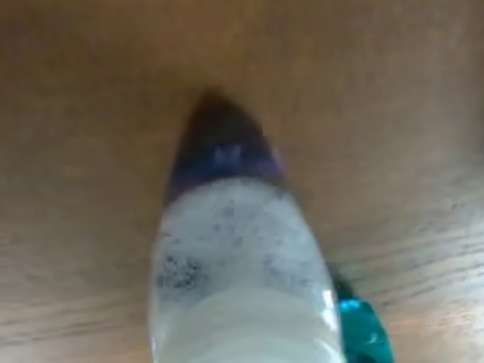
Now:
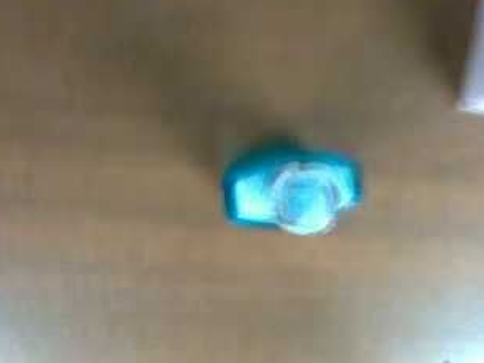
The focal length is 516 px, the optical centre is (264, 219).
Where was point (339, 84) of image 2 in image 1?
[388, 173]
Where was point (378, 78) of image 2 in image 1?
[457, 148]
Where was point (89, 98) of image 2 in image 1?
out of view
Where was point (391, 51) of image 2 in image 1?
[477, 97]
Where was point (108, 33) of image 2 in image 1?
out of view
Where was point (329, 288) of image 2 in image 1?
out of view
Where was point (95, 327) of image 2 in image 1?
out of view
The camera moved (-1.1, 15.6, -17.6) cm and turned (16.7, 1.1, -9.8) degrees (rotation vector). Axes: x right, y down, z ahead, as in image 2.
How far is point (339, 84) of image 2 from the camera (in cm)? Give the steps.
Match in image 1: (388, 173)
Lens distortion: small
With the camera's turn undone = (388, 173) rotated by (-16.7, -1.1, 9.8) degrees = (373, 346)
Disparity in y = 346 - 84 = 262 px
Pixels from centre = 346 - 219 = 127 px
Depth = (focal length × move down - pixels from centre × move ahead) / disparity = (516 × 15.6 - 127 × (-17.6)) / 262 = (8049.6 - (-2235.2)) / 262 = 10284.8 / 262 = 39.3 cm
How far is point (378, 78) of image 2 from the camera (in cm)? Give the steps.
Match in image 1: (457, 148)
Lens distortion: small
With the camera's turn undone = (457, 148) rotated by (-16.7, -1.1, 9.8) degrees = (444, 332)
Disparity in y = 332 - 78 = 254 px
Pixels from centre = 332 - 219 = 113 px
Depth = (focal length × move down - pixels from centre × move ahead) / disparity = (516 × 15.6 - 113 × (-17.6)) / 254 = (8049.6 - (-1988.8)) / 254 = 10038.4 / 254 = 39.5 cm
